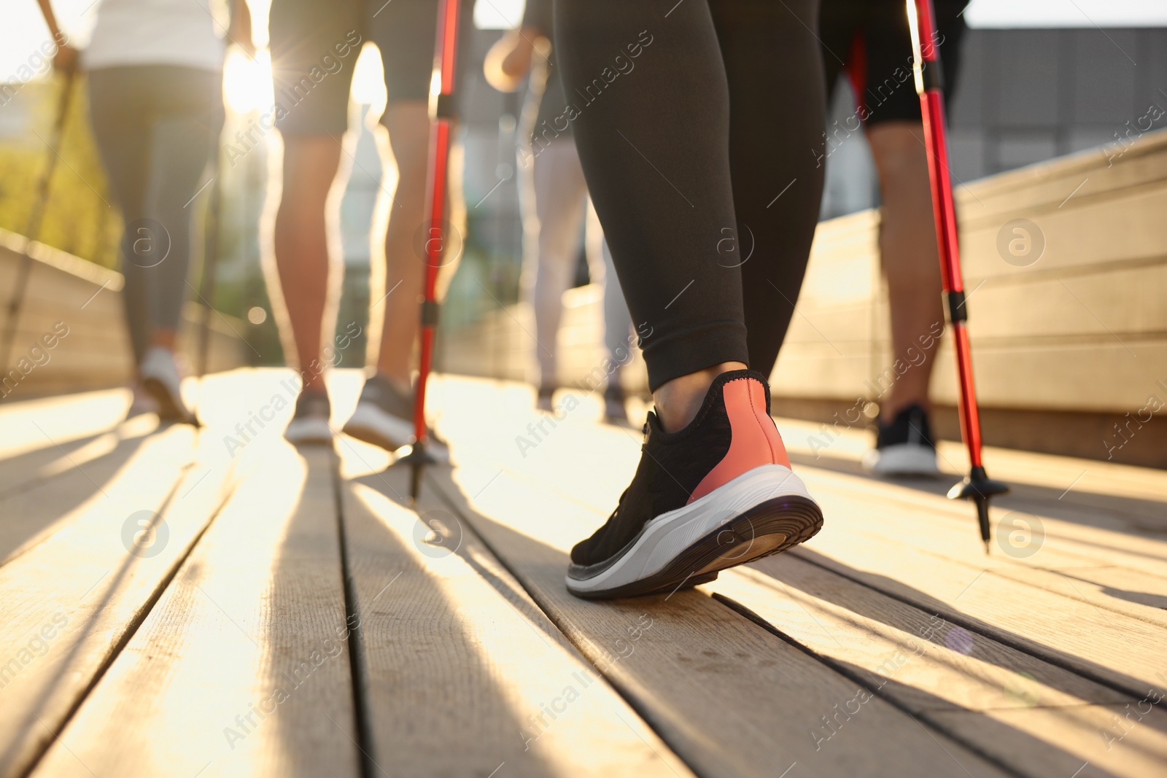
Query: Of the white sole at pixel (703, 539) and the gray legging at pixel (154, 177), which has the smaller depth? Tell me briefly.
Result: It's the white sole.
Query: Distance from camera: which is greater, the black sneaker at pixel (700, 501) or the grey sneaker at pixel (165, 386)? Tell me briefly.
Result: The grey sneaker, by depth.
